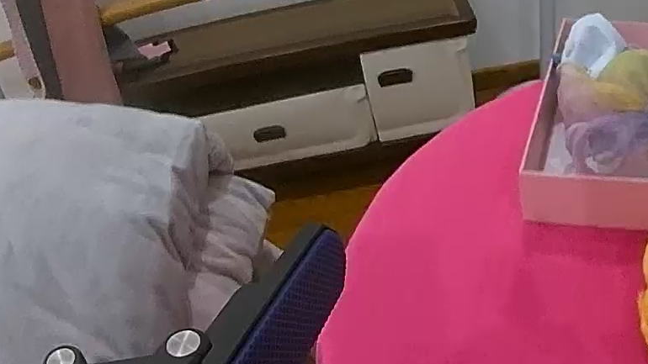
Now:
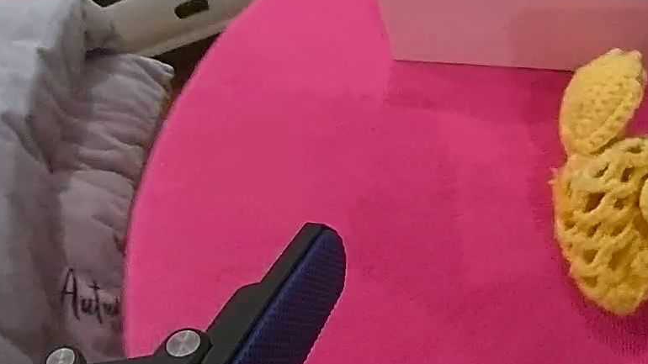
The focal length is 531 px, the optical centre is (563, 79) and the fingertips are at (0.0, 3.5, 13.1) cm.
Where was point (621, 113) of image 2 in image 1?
out of view
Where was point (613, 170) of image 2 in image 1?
out of view
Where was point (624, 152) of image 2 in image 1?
out of view
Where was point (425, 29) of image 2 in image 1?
[550, 203]
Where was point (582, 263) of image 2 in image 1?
out of view
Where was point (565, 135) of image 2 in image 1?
[646, 272]
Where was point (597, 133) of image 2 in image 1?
out of view
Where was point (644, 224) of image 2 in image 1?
out of view
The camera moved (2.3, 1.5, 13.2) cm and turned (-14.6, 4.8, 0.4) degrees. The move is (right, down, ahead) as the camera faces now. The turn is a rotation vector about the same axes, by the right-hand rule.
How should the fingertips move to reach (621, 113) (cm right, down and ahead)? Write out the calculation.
Match in image 1: out of view, so can't triangulate
Depth by eye: about 21.1 cm
Right of the camera = (x - centre x) * depth / focal length = (621 - 563) * 21.1 / 531 = 2.3 cm
Down from the camera = (y - centre y) * depth / focal length = (113 - 79) * 21.1 / 531 = 1.4 cm
From the fingertips = (right, down, depth) - fingertips = (2.3, 1.4, 21.1) - (0.0, 3.5, 13.1) = (2.3, -2.1, 8.0) cm
Between the fingers? no
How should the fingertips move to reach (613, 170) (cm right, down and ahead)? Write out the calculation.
Match in image 1: out of view, so can't triangulate
Depth by eye: about 18.9 cm
Right of the camera = (x - centre x) * depth / focal length = (613 - 563) * 18.9 / 531 = 1.8 cm
Down from the camera = (y - centre y) * depth / focal length = (170 - 79) * 18.9 / 531 = 3.2 cm
From the fingertips = (right, down, depth) - fingertips = (1.8, 3.2, 18.9) - (0.0, 3.5, 13.1) = (1.8, -0.3, 5.8) cm
Between the fingers? no
